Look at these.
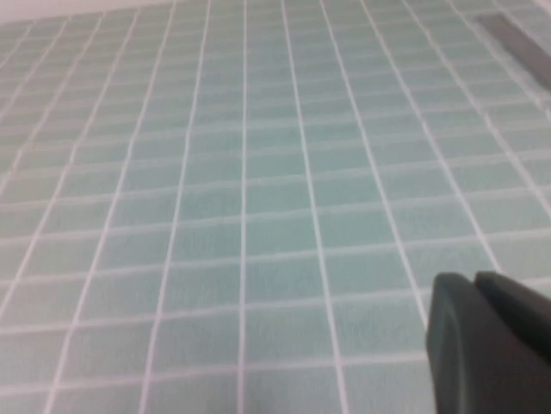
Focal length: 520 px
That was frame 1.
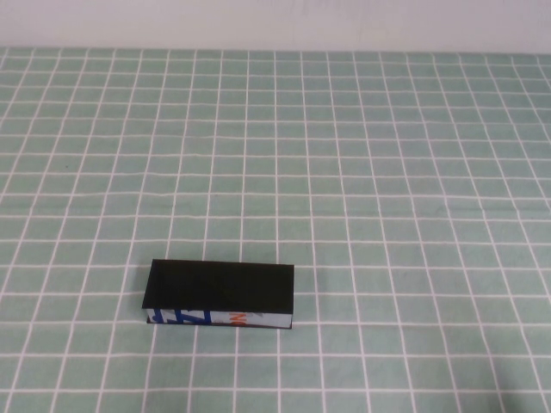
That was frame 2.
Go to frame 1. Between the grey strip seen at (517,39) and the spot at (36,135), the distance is 50 cm.
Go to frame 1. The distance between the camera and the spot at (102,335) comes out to 31 cm.
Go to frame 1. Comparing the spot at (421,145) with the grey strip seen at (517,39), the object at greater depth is the grey strip seen at (517,39).
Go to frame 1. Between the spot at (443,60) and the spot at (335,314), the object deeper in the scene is the spot at (443,60).
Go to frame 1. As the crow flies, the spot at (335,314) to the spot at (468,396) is 24 cm.
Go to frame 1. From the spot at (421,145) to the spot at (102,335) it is 28 cm.
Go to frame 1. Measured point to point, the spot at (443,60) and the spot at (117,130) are 33 cm apart.
